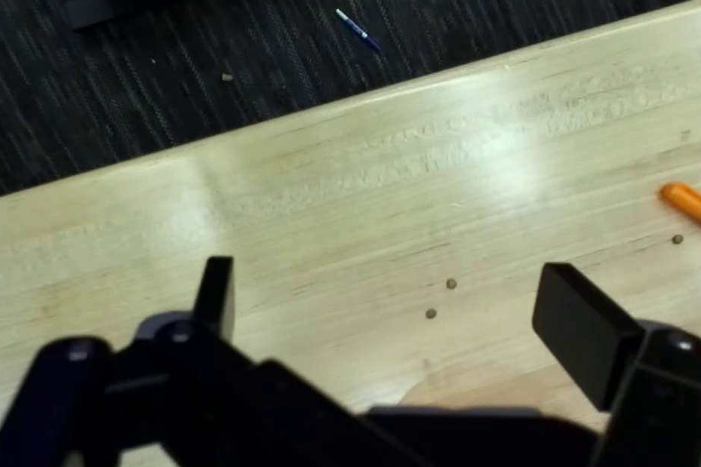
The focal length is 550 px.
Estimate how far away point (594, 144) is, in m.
0.32
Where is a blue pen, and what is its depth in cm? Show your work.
Position in the image: (355, 27)
Opposite edges: (336, 9), (380, 52)
Size in the image = √((380 − 336)² + (52 − 9)²) = 62 px
Real size ≈ 13.8 cm
Depth = focal length × real size ÷ size in the image = 550 × 13.8 ÷ 62 = 122.4 cm
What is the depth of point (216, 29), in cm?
123.4
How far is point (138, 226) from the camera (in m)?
0.31
